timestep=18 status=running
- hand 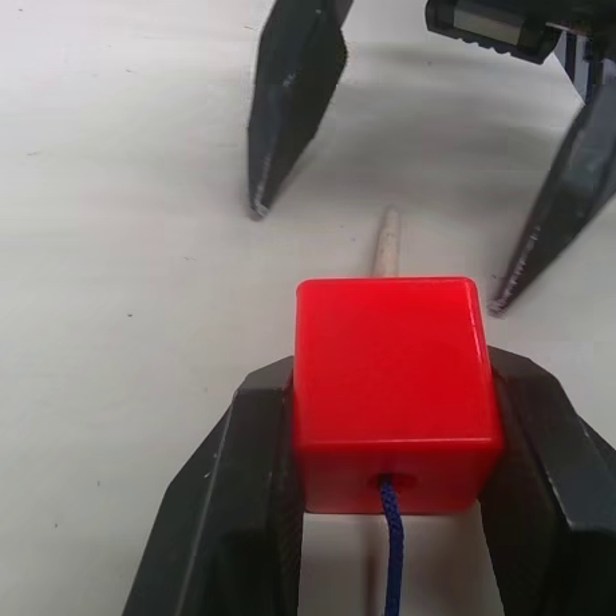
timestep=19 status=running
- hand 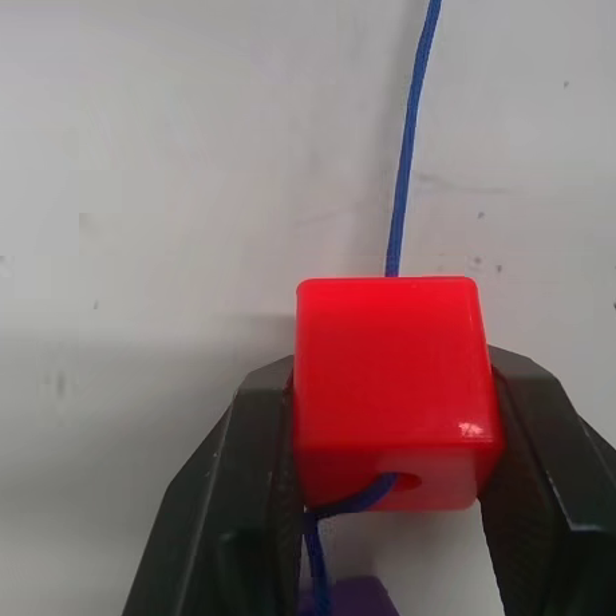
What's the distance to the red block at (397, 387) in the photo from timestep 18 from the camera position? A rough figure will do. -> 8 cm
